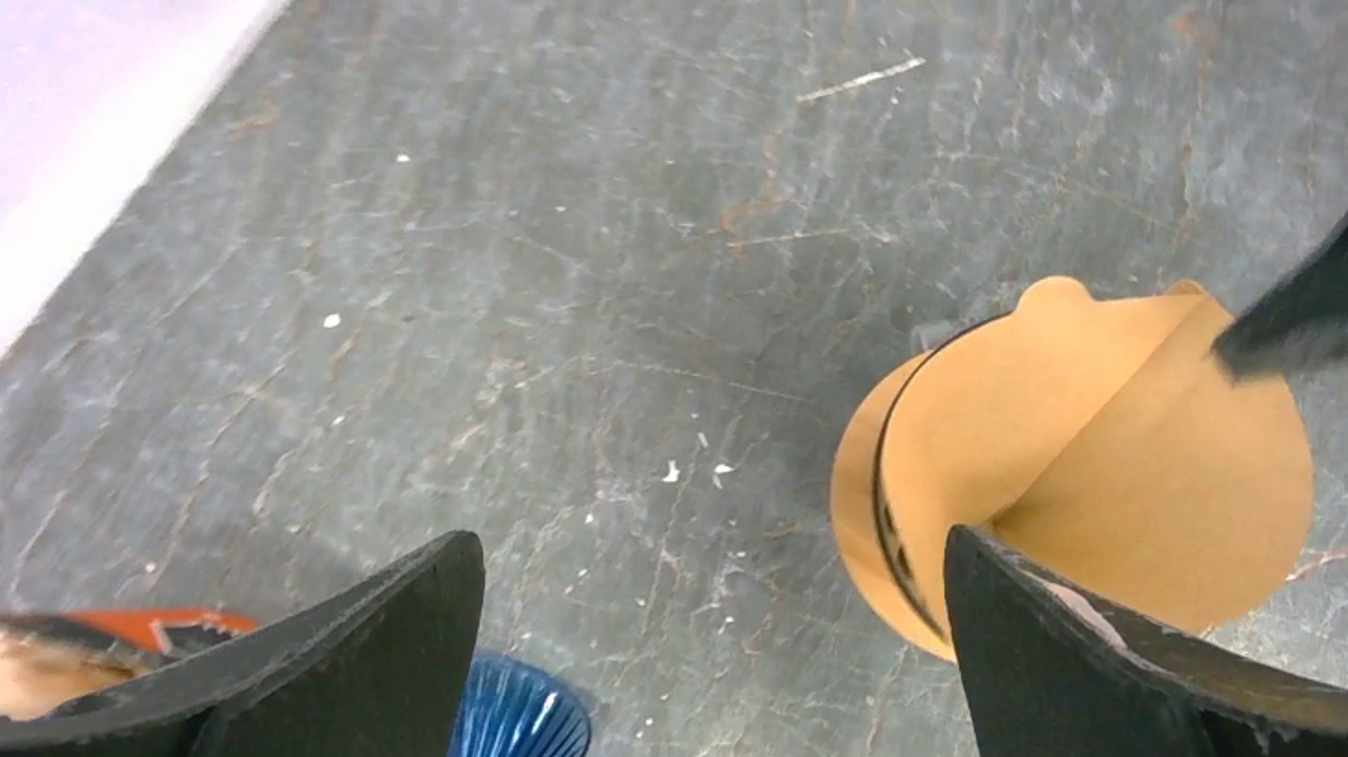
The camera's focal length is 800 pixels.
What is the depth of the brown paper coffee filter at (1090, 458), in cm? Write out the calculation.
True size ≈ 14.1 cm
Opposite edges: (834, 482), (1304, 439)
Apparent size = √((1304 − 834)² + (482 − 439)²) = 472 px
Distance = focal length × true size ÷ apparent size = 800 × 14.1 ÷ 472 = 23.9 cm
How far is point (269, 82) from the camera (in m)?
0.456
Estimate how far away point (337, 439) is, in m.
0.415
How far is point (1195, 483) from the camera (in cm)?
22.5
